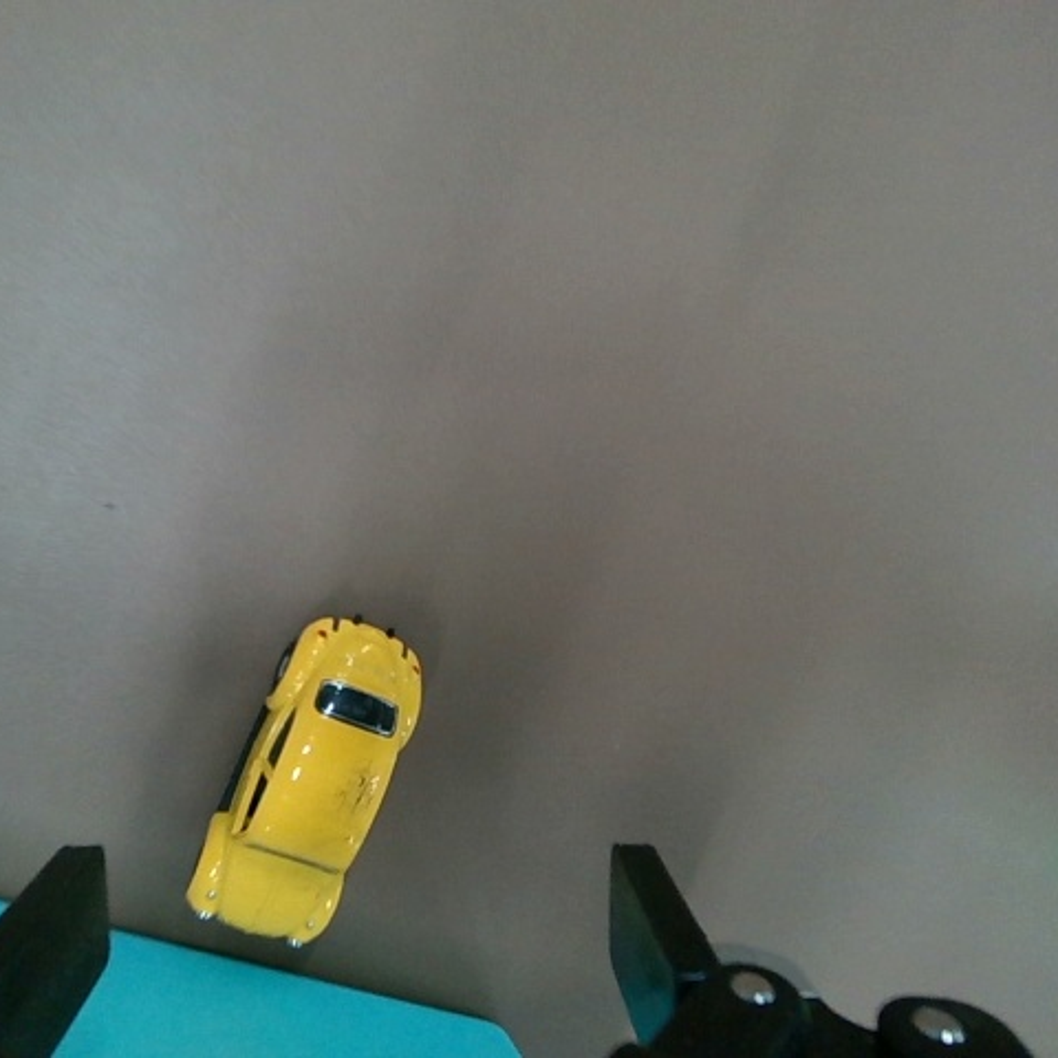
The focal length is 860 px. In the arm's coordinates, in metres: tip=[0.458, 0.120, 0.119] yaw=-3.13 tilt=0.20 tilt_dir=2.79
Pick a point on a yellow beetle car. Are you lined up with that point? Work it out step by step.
Yellow beetle car: at (307, 787)
Going straight down, the gripper lands at: (322, 706)
Offset right in the picture ≈ -0.006 m
Offset up in the picture ≈ -0.022 m
Picture right, in the arm's axes = (cos(yaw), sin(yaw)) = (cos(-3.13), sin(-3.13)) = (-1.000, -0.012)
Picture up, in the arm's axes = (-sin(yaw), cos(yaw)) = (0.012, -1.000)
Move = offset right * picture right + offset up * picture up = -0.006 * (-1.000, -0.012) + (-0.022) * (0.012, -1.000) = (0.006, 0.022) m
Goal = tip + move = (0.458, 0.120) + (0.006, 0.022) = (0.464, 0.142) m
Distance to move = sqrt(0.006^2 + 0.022^2) = 0.023 m
Lined up (within 0.02 m)? 0.023 >= 0.02, so no
